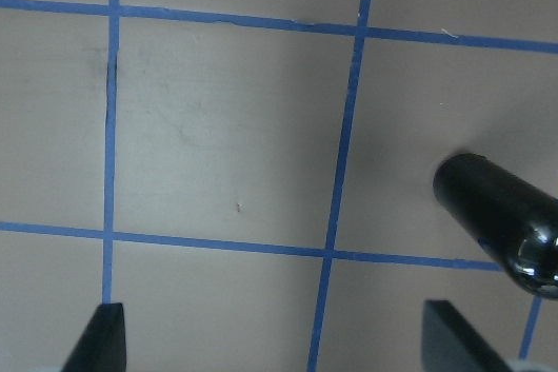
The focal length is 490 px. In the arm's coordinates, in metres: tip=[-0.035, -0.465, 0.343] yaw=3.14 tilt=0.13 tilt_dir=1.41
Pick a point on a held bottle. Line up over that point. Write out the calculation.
Held bottle: at (503, 219)
Going straight down, the gripper lands at: (251, 116)
Gap right in the picture ≈ 0.194 m
Gap up in the picture ≈ -0.058 m
Picture right, in the arm's axes = (cos(yaw), sin(yaw)) = (cos(3.14), sin(3.14)) = (-1.000, 0.002)
Picture up, in the arm's axes = (-sin(yaw), cos(yaw)) = (-0.002, -1.000)
Move = gap right × picture right + gap up × picture up = 0.194 × (-1.000, 0.002) + (-0.058) × (-0.002, -1.000) = (-0.194, 0.058) m
Goal = tip + move = (-0.035, -0.465) + (-0.194, 0.058) = (-0.229, -0.407) m
Distance to move = √((-0.194)² + 0.058²) = 0.202 m
Lined up before the move (within 0.02 m)? 0.202 ≥ 0.02, so no
